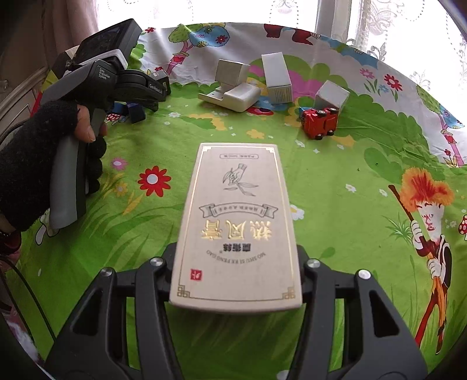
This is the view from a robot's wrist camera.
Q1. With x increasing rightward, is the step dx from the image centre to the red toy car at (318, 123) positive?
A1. yes

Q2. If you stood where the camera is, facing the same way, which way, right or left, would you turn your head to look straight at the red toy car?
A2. right

